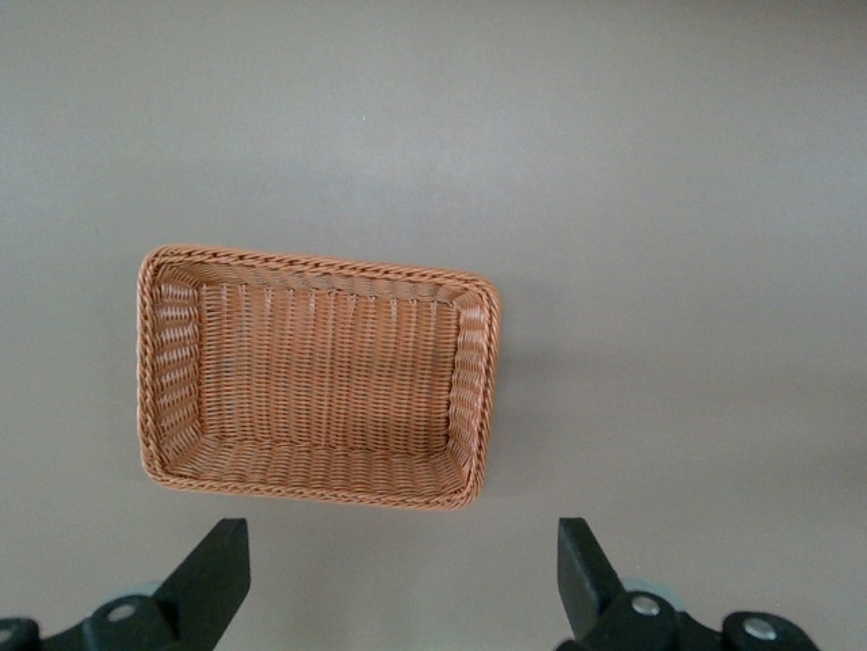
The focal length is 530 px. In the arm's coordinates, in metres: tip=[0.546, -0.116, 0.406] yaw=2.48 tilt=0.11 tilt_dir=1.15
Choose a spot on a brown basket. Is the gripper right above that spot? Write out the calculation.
Brown basket: pixel (314, 379)
Where the gripper would land: (417, 317)
Gap right in the image ≈ -0.113 m
Gap up in the image ≈ -0.064 m
Image right, in the arm's axes = (cos(yaw), sin(yaw)) = (cos(2.48), sin(2.48)) = (-0.789, 0.614)
Image up, in the arm's axes = (-sin(yaw), cos(yaw)) = (-0.614, -0.789)
Move = gap right × image right + gap up × image up = -0.113 × (-0.789, 0.614) + (-0.064) × (-0.614, -0.789) = (0.128, -0.019) m
Target = tip + move = (0.546, -0.116) + (0.128, -0.019) = (0.674, -0.135) m
Length of the move = √(0.128² + (-0.019)²) = 0.129 m
Lined up (within 0.02 m)? 0.129 ≥ 0.02, so no
